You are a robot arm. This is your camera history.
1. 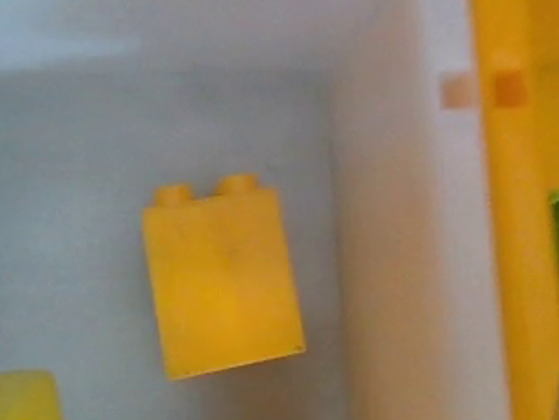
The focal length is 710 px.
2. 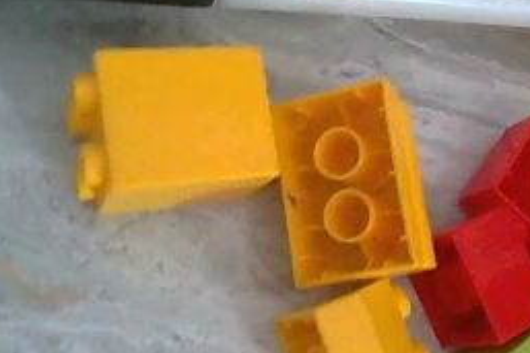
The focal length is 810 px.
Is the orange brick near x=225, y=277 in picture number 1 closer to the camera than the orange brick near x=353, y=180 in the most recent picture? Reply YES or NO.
YES
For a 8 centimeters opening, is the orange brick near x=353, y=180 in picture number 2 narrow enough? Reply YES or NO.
YES
